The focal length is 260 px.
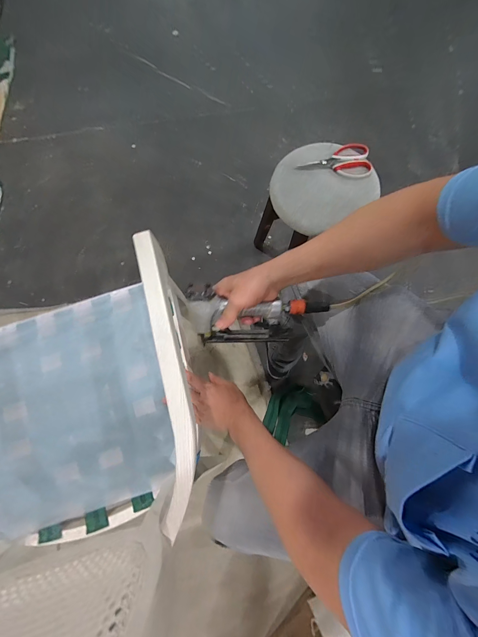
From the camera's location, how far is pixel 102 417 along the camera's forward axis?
55.7 cm

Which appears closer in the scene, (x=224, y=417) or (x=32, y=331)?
(x=224, y=417)

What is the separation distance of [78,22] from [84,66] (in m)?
0.22

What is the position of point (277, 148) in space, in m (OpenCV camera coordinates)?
(0.177, -0.794, 1.215)

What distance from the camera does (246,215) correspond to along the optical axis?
44.91 inches

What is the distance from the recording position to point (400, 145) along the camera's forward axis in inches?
51.01

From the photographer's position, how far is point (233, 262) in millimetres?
1108

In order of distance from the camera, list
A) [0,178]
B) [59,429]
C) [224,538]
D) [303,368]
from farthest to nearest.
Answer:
[0,178], [303,368], [59,429], [224,538]

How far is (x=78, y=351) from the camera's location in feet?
1.91

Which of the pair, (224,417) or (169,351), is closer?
(169,351)

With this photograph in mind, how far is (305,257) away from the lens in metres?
0.40

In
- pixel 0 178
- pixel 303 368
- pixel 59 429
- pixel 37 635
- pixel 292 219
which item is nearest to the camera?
pixel 37 635

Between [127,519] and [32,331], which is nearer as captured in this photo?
[127,519]

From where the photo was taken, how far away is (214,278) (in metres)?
1.10

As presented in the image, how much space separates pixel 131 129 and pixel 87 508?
1.43 meters

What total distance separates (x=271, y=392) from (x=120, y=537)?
0.64 metres

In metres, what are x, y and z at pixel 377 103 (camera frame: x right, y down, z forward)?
(0.593, -0.917, 1.112)

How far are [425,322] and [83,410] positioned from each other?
681 millimetres

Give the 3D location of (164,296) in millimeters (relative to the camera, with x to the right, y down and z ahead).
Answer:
(-119, -35, 418)

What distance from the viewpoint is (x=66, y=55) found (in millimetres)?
1304

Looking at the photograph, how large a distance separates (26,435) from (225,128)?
141.4 cm

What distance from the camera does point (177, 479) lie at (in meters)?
0.35

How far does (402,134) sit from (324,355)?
1351mm
